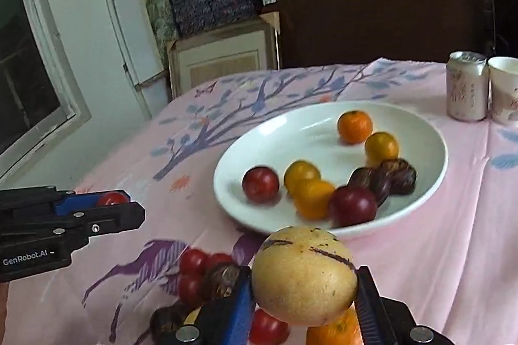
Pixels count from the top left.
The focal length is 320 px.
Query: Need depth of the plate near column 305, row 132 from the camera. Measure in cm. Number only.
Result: 42.8
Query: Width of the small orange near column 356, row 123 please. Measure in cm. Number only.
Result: 4.3
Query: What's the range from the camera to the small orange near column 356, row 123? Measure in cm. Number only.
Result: 36.7
